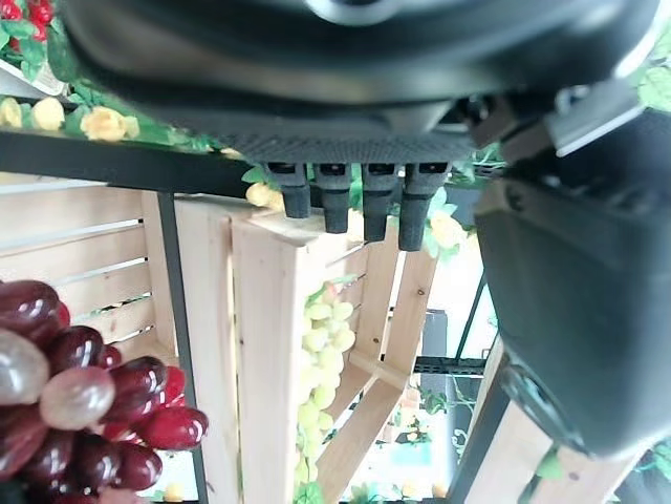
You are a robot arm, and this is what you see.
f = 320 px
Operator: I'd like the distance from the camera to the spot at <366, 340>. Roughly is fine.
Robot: It's about 69 centimetres away.
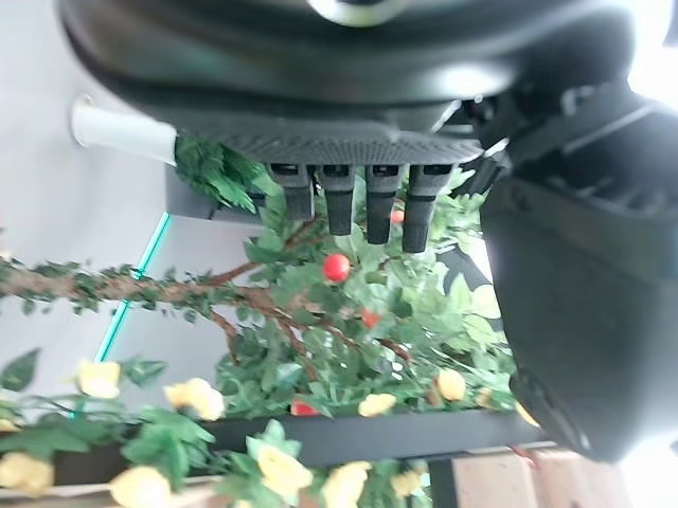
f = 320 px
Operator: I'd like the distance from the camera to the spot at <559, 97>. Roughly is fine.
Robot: It's about 6 centimetres away.
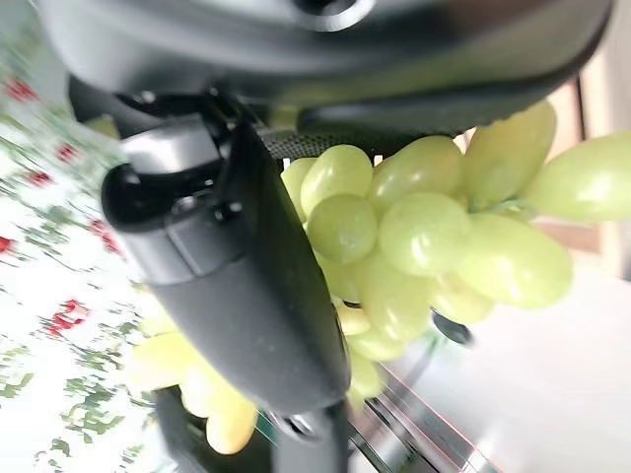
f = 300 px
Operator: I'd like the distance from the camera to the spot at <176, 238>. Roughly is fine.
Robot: It's about 5 centimetres away.
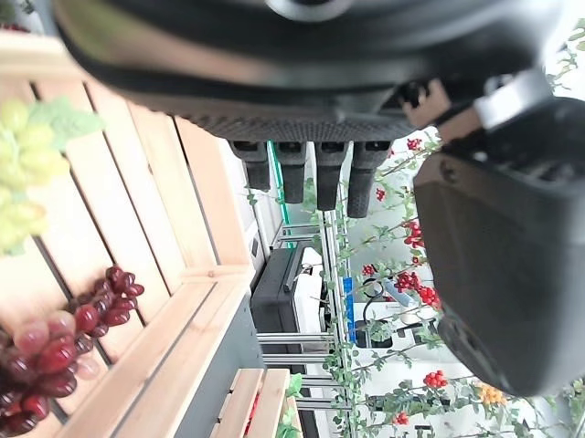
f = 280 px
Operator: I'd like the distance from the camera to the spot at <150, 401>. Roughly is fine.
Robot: It's about 28 centimetres away.
